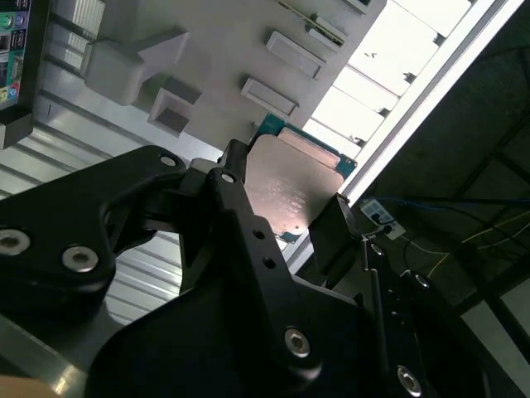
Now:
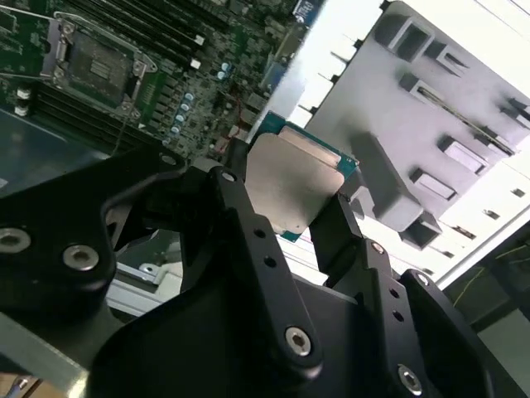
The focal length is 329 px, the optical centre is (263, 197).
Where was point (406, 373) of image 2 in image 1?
on the gripper
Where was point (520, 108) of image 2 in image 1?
out of view
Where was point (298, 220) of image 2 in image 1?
moved
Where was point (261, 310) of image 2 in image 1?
on the gripper
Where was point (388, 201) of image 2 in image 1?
[92, 54]
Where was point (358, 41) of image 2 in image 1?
out of view
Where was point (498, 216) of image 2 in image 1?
[364, 143]
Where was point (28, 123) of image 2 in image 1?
out of view
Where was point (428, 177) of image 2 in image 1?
[258, 84]
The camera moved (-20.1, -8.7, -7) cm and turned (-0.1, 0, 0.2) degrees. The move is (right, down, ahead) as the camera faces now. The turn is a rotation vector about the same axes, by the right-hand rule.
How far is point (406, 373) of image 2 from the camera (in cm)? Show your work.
Same point in image 1: it moves with the camera, so can't triangulate
Depth by eye ≈ 6.7 cm
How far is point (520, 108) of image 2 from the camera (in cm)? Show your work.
Same point in image 1: out of view, so can't triangulate
Depth by eye ≈ 33.0 cm
